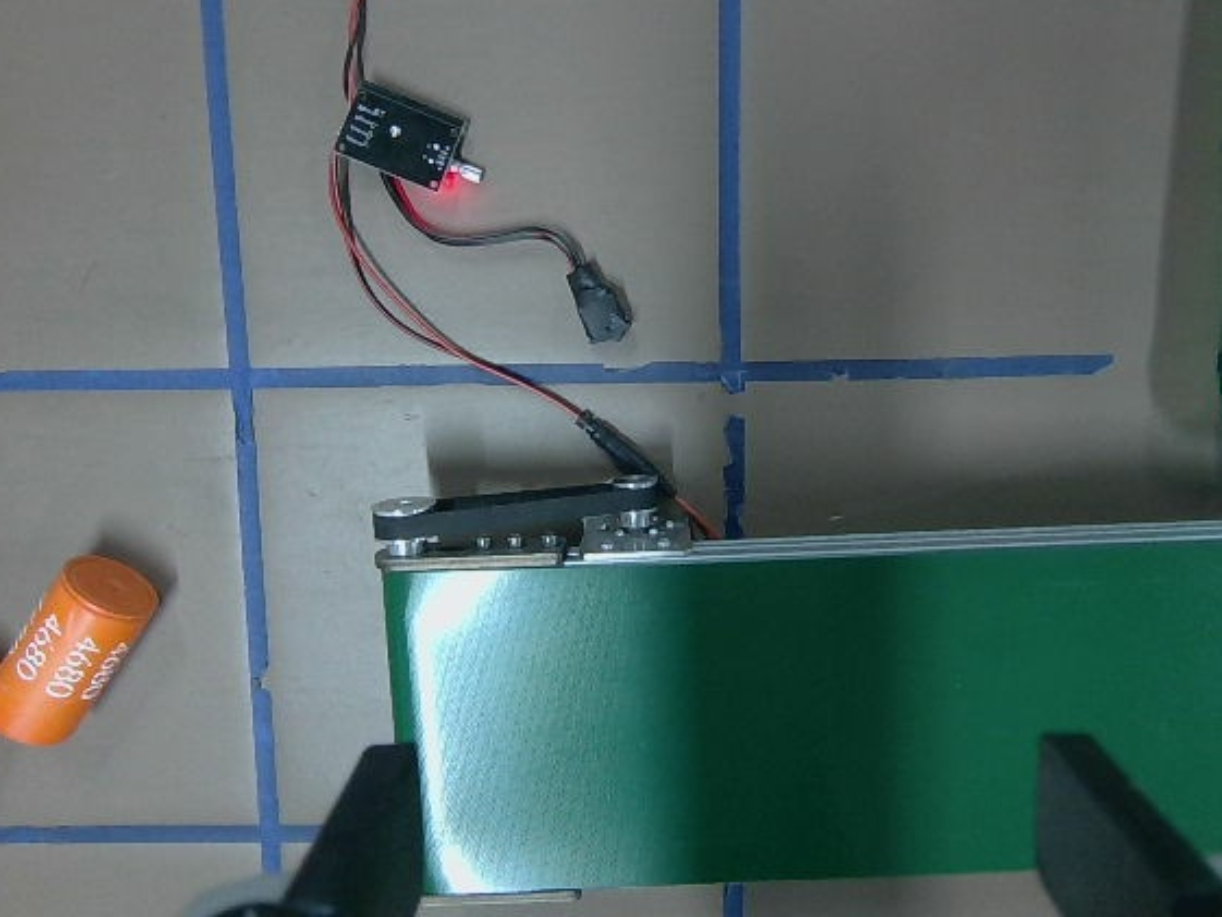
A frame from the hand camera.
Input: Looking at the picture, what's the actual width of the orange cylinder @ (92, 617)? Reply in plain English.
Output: 4.3 centimetres wide.
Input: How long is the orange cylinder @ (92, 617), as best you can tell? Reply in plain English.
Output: It's 9.4 centimetres long.
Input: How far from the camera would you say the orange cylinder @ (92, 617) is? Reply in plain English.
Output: Estimated at 46.5 centimetres.
